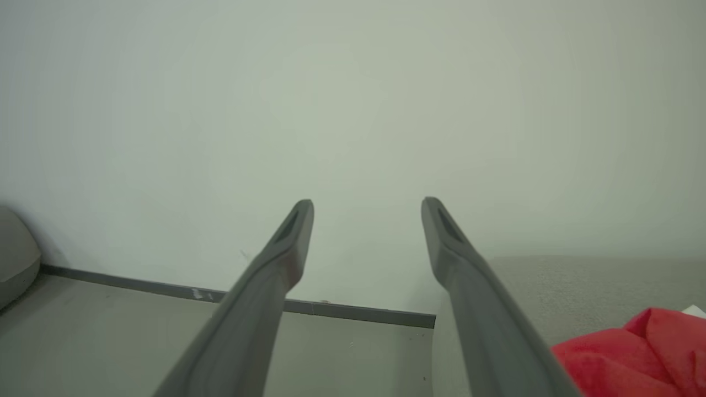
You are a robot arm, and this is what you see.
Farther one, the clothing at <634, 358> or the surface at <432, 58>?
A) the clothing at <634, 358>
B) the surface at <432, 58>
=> B
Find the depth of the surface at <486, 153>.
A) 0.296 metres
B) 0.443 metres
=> B
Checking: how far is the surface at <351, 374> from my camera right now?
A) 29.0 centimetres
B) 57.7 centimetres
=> B
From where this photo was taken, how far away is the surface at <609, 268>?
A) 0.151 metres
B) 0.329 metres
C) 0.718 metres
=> B
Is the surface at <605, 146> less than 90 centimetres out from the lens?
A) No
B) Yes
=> B
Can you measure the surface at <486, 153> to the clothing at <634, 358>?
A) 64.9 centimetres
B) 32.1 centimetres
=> B
